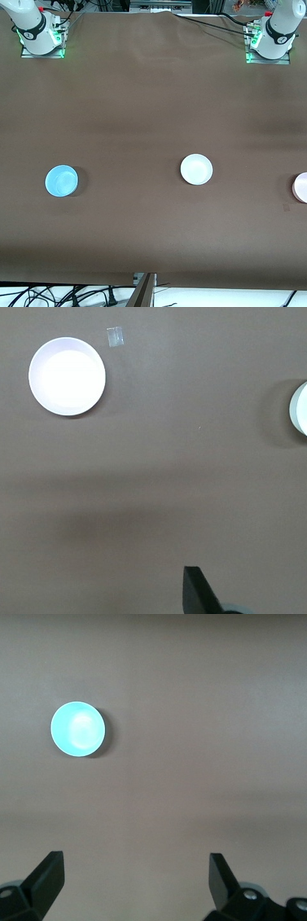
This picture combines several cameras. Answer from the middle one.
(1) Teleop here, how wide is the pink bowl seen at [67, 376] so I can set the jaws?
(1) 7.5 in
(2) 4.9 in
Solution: (2) 4.9 in
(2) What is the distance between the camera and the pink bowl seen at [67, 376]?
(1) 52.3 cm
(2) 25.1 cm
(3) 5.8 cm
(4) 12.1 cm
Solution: (1) 52.3 cm
